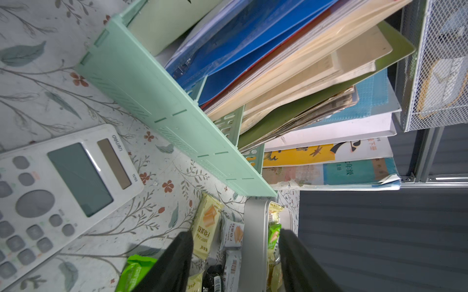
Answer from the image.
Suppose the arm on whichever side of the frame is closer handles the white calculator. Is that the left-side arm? Yes
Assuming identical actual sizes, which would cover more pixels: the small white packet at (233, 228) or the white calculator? The white calculator
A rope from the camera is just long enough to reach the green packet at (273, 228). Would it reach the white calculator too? Yes
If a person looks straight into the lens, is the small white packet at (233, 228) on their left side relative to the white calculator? Yes
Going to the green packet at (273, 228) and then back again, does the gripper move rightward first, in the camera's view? Yes
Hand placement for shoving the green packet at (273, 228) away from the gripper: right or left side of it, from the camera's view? Left
